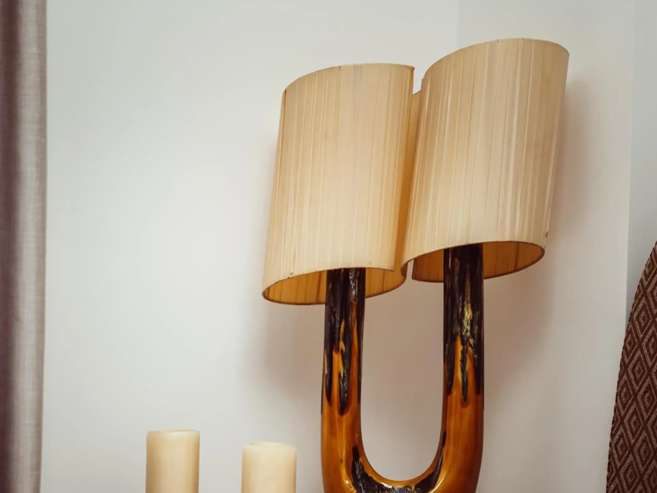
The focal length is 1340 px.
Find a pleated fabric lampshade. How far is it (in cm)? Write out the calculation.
Location: (487, 155)
Endpoints: (440, 279), (514, 39)
Apparent size = sqrt((514 - 440)**2 + (279 - 39)**2) = 251 px
Real size ~ 34.9 cm
Depth = focal length * real size / apparent size = 1340 * 34.9 / 251 = 186.3 cm
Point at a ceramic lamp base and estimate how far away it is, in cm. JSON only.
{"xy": [458, 429], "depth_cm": 189.8}
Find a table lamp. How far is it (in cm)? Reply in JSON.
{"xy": [438, 229], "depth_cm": 186.1}
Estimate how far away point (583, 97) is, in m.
2.062
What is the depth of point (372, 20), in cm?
232.3
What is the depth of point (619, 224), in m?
1.971
